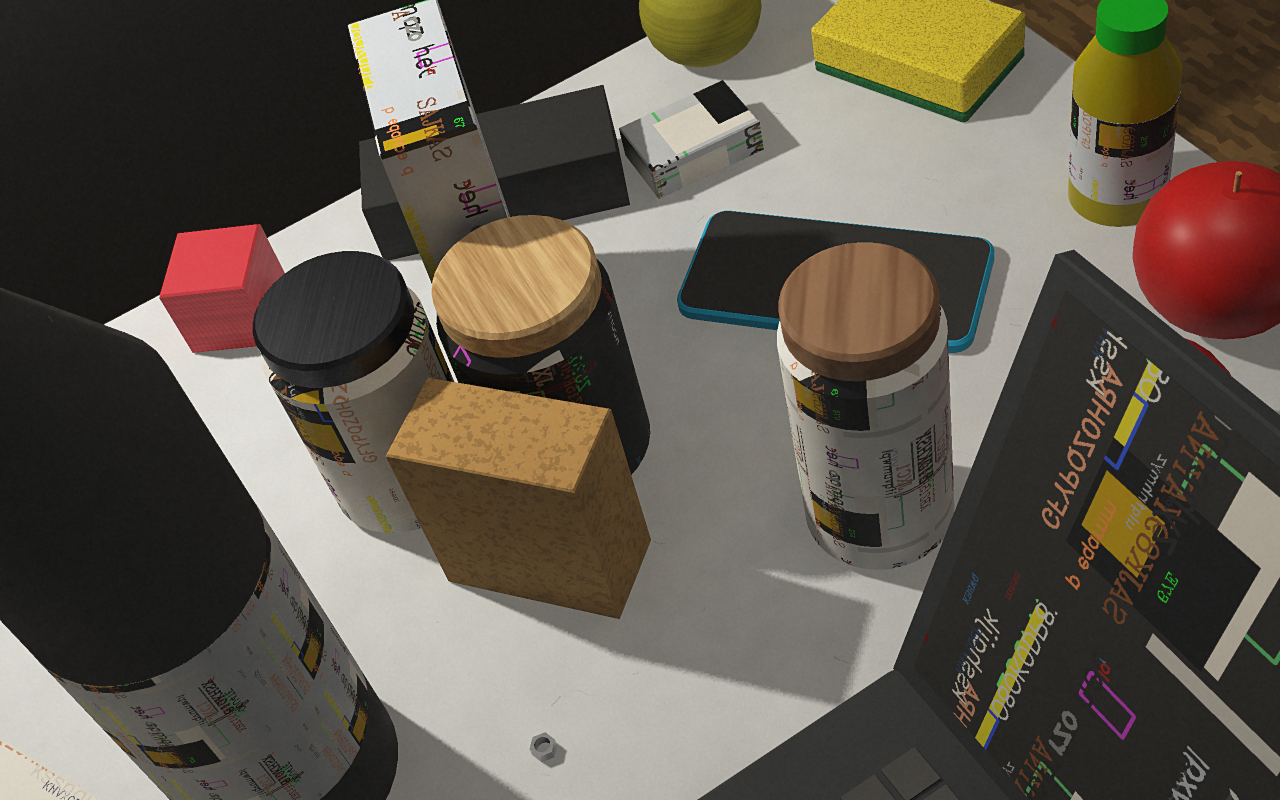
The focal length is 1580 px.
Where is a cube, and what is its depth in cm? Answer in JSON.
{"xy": [219, 285], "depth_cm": 78.8}
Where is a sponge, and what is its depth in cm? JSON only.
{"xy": [922, 50], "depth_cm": 82.9}
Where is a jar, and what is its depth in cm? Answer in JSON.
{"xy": [869, 402], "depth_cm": 57.7}
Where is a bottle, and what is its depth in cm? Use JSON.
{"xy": [1123, 113], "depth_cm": 71.3}
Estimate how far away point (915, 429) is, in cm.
59.7
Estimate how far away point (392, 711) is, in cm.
67.0
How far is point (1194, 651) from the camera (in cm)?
49.1
